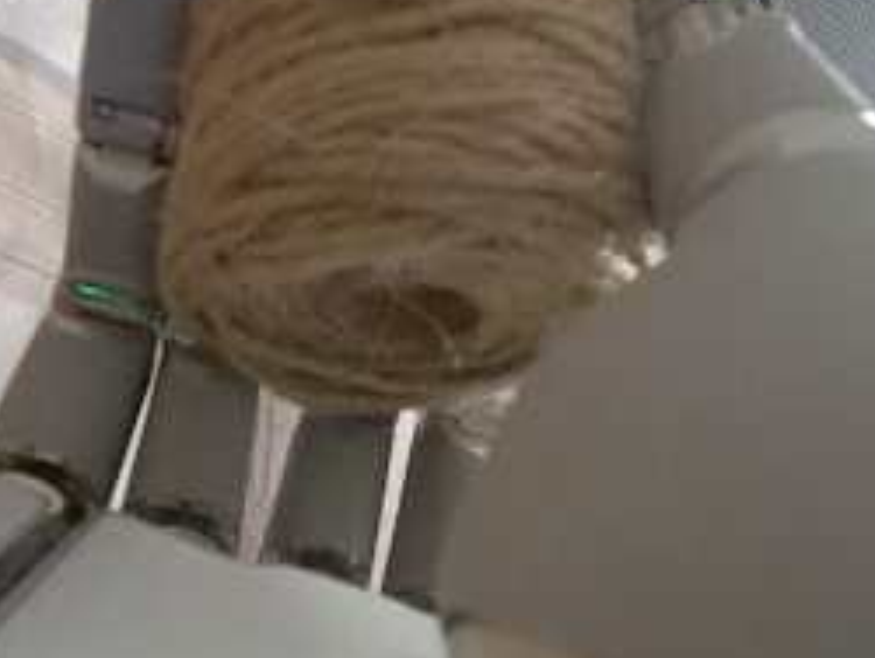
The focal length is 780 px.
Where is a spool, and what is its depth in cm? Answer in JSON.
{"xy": [425, 43], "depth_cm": 8.7}
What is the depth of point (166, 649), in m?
0.07
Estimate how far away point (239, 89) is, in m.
0.09
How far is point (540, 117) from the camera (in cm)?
8.7
